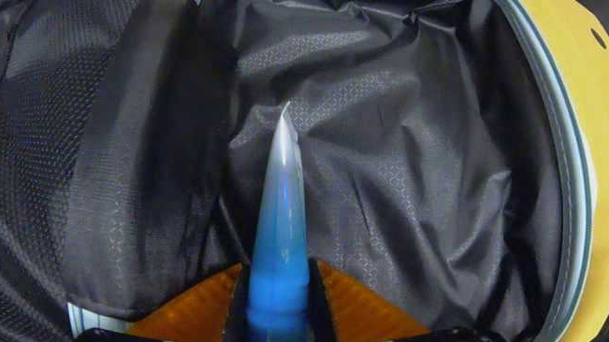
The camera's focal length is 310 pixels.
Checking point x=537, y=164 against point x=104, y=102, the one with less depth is point x=104, y=102.
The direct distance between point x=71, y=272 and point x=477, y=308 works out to 0.23 m.
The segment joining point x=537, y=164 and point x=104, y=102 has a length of 0.24 m.
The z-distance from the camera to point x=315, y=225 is 0.16 m.
